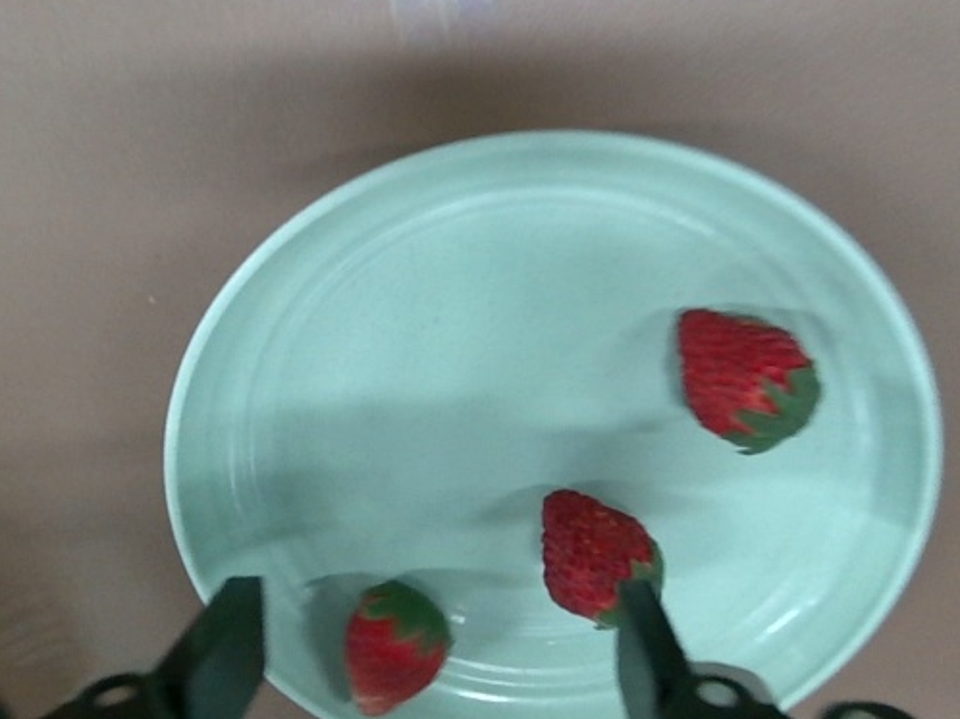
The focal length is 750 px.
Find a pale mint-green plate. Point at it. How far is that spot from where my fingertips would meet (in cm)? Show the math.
Where the fingertips would meet: pixel (441, 607), depth: about 16.4 cm
Pale mint-green plate: pixel (444, 334), depth: about 19.6 cm
Forward = object depth - fingertip depth = 19.6 - 16.4 = 3.2 cm
Right of the fingertips: about -0.1 cm
Down from the fingertips: about -6.0 cm
Distance = sqrt(forward^2 + right^2 + down^2) = sqrt(3.2^2 + (-0.1)^2 + (-6.0)^2) = 6.8 cm
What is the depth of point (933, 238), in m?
0.191
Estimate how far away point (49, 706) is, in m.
0.257
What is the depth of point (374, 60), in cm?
17.5
